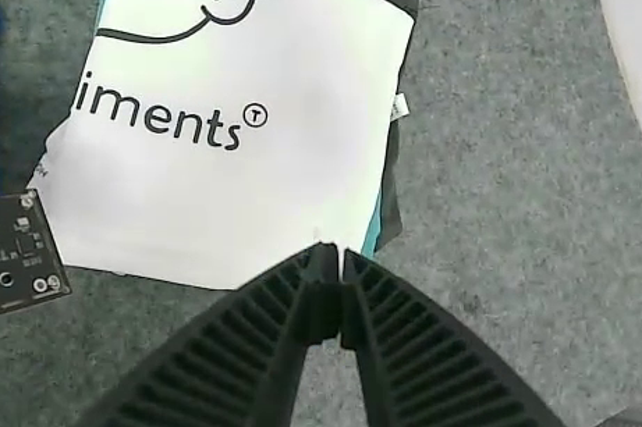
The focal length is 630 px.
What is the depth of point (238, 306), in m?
0.109
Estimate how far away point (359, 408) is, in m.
0.342
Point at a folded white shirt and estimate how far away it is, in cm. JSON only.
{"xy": [241, 145], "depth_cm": 29.8}
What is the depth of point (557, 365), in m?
0.408
